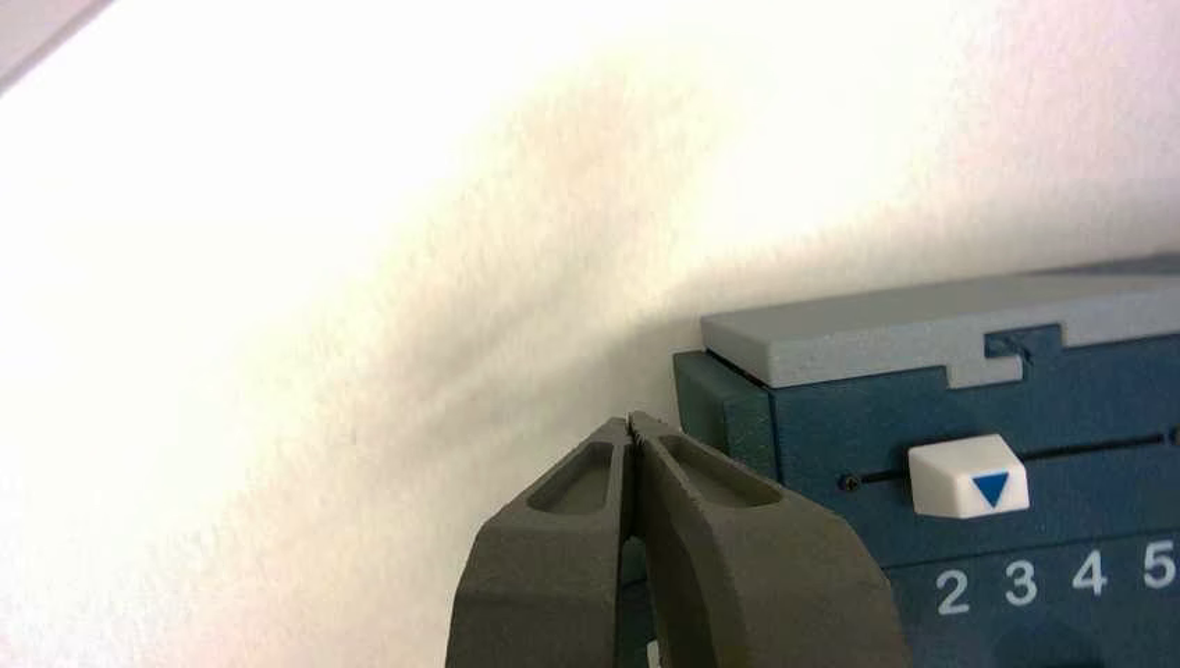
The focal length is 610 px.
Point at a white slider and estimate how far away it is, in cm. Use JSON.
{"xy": [969, 476], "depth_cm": 11.1}
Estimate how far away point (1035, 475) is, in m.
0.124
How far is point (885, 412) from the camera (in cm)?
12.2
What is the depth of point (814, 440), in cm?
12.2
